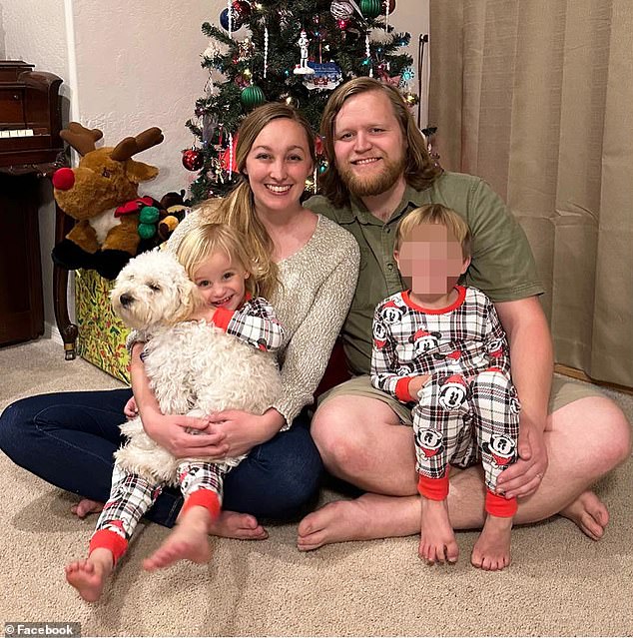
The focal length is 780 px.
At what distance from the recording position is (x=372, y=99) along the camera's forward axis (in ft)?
5.98

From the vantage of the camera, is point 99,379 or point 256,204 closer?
point 256,204

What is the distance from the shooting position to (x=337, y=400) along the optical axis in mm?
1722

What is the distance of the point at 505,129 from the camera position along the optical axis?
2.89 meters

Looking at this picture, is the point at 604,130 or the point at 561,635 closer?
the point at 561,635

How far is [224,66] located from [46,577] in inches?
65.9

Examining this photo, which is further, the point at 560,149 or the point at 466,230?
the point at 560,149

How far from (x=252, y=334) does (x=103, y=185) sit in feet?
3.98

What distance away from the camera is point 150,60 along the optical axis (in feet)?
9.34

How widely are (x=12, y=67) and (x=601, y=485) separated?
2.30 metres

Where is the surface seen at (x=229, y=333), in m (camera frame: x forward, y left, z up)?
(1.60, 0.18, -0.03)

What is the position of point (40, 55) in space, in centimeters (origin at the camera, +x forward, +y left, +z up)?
(285, 101, 96)

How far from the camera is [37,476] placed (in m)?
1.93

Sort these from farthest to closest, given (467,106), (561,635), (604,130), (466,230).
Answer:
(467,106) > (604,130) > (466,230) > (561,635)

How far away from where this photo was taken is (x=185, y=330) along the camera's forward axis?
5.24ft

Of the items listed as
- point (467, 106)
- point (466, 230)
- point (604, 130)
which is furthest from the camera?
point (467, 106)

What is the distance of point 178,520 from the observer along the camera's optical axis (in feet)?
4.71

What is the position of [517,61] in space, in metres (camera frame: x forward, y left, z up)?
(2.74, -0.71, 0.90)

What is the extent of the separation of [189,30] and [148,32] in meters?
0.16

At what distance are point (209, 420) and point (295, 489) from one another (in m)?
0.24

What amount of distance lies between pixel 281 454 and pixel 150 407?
0.94 feet

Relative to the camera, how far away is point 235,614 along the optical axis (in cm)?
145

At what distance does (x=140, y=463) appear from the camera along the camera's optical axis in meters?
1.58
